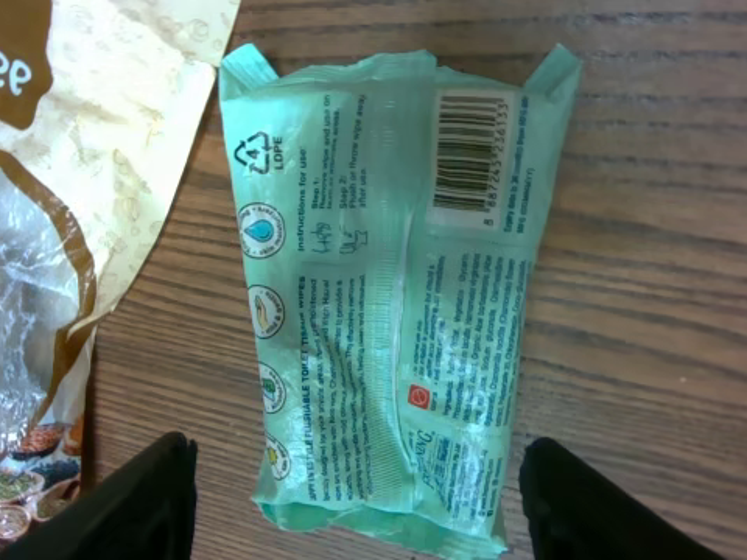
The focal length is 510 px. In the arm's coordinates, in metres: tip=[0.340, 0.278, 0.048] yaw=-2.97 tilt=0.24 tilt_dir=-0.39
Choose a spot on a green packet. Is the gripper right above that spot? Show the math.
Green packet: pixel (396, 153)
Going straight down, the gripper lands at: (398, 383)
Offset right in the picture ~ -0.002 m
Offset up in the picture ~ 0.055 m
Picture right, in the arm's axes = (cos(yaw), sin(yaw)) = (cos(-2.97), sin(-2.97)) = (-0.985, -0.171)
Picture up, in the arm's axes = (-sin(yaw), cos(yaw)) = (0.171, -0.985)
Move = offset right * picture right + offset up * picture up = -0.002 * (-0.985, -0.171) + 0.055 * (0.171, -0.985) = (0.011, -0.054) m
Target = tip + move = (0.340, 0.278) + (0.011, -0.054) = (0.351, 0.224) m
Length of the move = sqrt(0.011**2 + (-0.054)**2) = 0.055 m
Lined up (within 0.02 m)? 0.055 >= 0.02, so no
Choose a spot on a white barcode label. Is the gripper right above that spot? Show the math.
White barcode label: pixel (472, 137)
Going straight down, the gripper lands at: (398, 383)
Offset right in the picture ~ 0.014 m
Offset up in the picture ~ 0.058 m
Picture right, in the arm's axes = (cos(yaw), sin(yaw)) = (cos(-2.97), sin(-2.97)) = (-0.985, -0.171)
Picture up, in the arm's axes = (-sin(yaw), cos(yaw)) = (0.171, -0.985)
Move = offset right * picture right + offset up * picture up = 0.014 * (-0.985, -0.171) + 0.058 * (0.171, -0.985) = (-0.004, -0.060) m
Target = tip + move = (0.340, 0.278) + (-0.004, -0.060) = (0.336, 0.218) m
Length of the move = sqrt((-0.004)**2 + (-0.060)**2) = 0.060 m
Lined up (within 0.02 m)? 0.060 >= 0.02, so no
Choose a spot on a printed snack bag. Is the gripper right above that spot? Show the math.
Printed snack bag: pixel (42, 92)
Going straight down, the gripper lands at: (398, 383)
Offset right in the picture ~ -0.104 m
Offset up in the picture ~ 0.070 m
Picture right, in the arm's axes = (cos(yaw), sin(yaw)) = (cos(-2.97), sin(-2.97)) = (-0.985, -0.171)
Picture up, in the arm's axes = (-sin(yaw), cos(yaw)) = (0.171, -0.985)
Move = offset right * picture right + offset up * picture up = -0.104 * (-0.985, -0.171) + 0.070 * (0.171, -0.985) = (0.114, -0.051) m
Target = tip + move = (0.340, 0.278) + (0.114, -0.051) = (0.454, 0.227) m
Length of the move = sqrt(0.114**2 + (-0.051)**2) = 0.125 m
Lined up (within 0.02 m)? 0.125 >= 0.02, so no
